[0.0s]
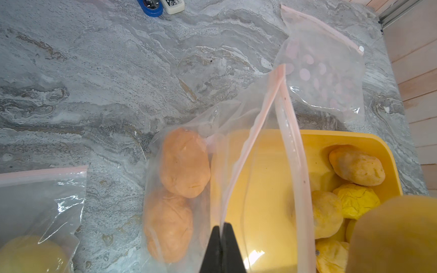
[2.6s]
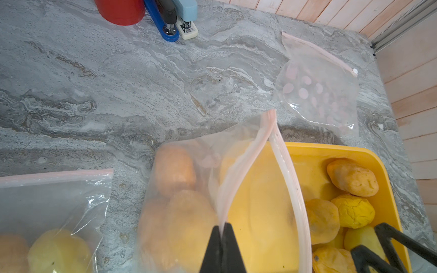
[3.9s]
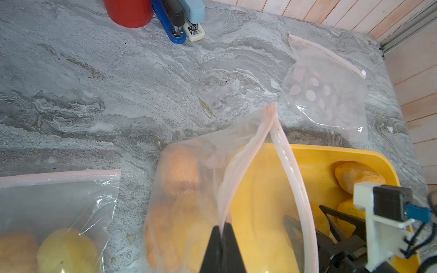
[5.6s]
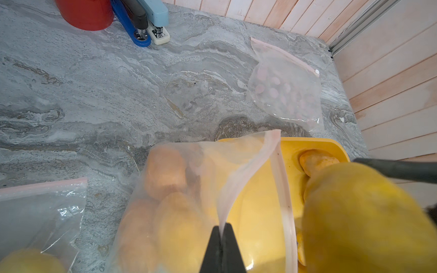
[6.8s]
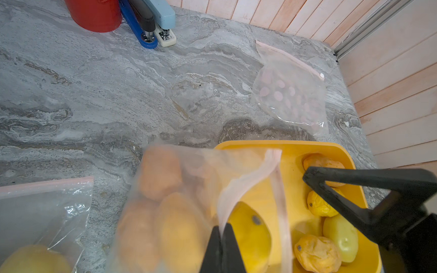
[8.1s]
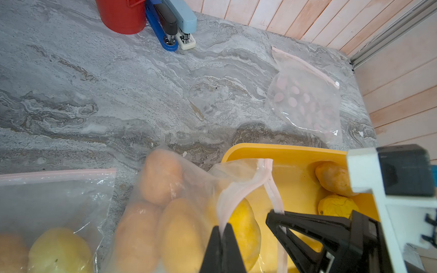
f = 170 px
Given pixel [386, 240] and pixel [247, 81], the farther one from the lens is pixel [247, 81].
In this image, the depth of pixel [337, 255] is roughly 5.7 inches.
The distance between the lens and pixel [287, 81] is 18.7 inches.
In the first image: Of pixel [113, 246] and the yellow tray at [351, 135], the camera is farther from the yellow tray at [351, 135].
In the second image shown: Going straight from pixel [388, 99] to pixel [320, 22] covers 13.3 inches.
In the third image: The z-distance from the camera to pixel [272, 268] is 11.1 inches.
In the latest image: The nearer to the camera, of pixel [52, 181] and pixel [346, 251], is pixel [346, 251].
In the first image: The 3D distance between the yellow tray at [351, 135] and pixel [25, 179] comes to 19.5 inches.
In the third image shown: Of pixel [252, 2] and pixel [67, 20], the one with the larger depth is pixel [252, 2].
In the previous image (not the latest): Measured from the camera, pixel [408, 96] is 19.4 inches away.
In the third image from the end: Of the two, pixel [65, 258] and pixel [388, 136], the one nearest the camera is pixel [65, 258].
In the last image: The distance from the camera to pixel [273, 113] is 16.8 inches.
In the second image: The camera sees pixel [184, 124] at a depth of 12.9 inches.
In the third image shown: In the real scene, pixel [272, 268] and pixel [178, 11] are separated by 18.0 inches, point to point.
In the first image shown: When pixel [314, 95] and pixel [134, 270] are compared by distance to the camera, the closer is pixel [134, 270].
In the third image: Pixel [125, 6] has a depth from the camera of 12.2 inches.
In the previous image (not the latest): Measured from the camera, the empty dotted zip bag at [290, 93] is 18.3 inches away.
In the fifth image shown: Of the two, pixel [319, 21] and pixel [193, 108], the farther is pixel [319, 21].
